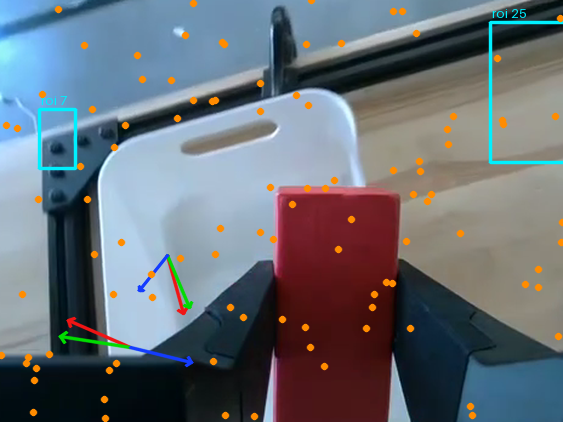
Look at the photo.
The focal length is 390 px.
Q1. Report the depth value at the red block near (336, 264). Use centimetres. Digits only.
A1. 9

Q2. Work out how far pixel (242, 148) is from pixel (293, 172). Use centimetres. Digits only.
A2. 5

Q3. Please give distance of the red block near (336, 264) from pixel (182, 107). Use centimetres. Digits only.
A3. 25

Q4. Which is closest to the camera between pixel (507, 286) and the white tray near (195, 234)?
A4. pixel (507, 286)

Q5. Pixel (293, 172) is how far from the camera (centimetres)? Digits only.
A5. 28

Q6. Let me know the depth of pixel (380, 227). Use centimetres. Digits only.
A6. 9

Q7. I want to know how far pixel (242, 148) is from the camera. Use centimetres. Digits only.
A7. 24

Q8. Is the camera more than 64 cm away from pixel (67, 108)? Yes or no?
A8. yes

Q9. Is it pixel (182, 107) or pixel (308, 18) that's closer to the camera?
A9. pixel (182, 107)

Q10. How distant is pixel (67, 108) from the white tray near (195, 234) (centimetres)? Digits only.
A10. 149

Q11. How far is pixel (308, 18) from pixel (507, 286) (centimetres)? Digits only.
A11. 128

